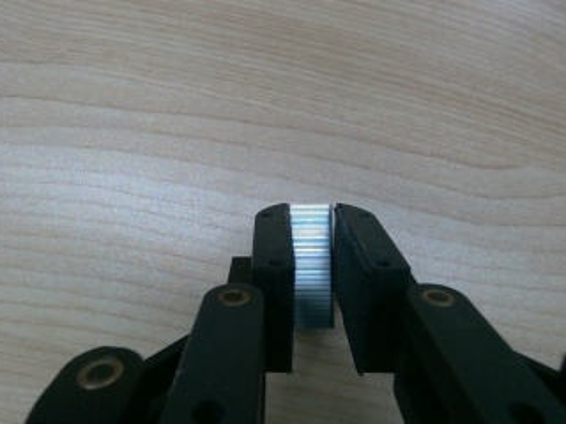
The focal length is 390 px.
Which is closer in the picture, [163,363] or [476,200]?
[163,363]

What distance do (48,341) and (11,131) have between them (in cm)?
7.0

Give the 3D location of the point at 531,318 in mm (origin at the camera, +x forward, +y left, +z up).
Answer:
(114, -73, -32)

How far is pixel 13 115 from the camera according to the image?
4.97 inches

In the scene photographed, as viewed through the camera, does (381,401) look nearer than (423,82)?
Yes

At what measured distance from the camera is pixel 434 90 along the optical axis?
0.426ft

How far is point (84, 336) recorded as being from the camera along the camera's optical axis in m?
0.11

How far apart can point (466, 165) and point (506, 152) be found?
0.01m

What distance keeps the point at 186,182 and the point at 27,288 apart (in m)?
0.06

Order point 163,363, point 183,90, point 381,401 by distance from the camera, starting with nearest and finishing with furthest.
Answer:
point 163,363, point 381,401, point 183,90

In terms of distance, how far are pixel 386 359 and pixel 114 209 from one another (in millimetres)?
90

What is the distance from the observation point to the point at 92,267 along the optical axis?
0.380 ft

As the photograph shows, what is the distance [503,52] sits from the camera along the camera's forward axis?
0.13 meters

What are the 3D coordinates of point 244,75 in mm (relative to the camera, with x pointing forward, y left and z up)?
(130, 13, 47)

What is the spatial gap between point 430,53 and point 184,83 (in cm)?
8.5

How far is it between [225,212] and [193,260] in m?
0.02

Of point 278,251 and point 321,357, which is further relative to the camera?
point 321,357

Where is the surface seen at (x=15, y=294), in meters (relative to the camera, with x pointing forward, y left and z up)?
(0.114, 0.081, -0.025)

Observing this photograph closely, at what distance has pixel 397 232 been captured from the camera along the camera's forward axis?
0.390ft

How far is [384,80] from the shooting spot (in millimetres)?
130

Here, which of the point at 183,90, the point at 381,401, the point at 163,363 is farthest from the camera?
the point at 183,90

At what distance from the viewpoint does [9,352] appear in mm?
110

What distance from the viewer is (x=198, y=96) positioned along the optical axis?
0.422 ft
